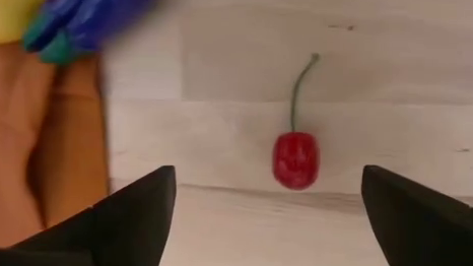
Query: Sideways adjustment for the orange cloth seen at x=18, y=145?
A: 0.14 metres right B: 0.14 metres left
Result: B
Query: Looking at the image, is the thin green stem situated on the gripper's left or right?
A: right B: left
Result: A
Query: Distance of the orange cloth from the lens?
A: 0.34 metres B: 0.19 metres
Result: B
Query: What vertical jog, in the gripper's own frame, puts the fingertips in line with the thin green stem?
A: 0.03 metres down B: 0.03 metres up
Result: B
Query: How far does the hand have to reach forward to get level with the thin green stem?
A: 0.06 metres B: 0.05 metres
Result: A
